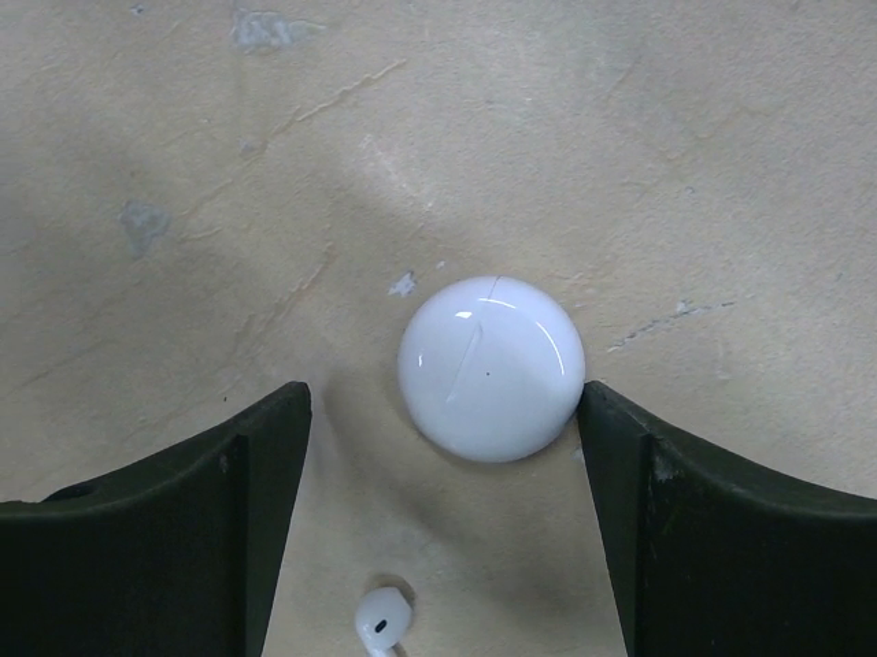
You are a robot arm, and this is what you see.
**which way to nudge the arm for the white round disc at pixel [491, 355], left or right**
right

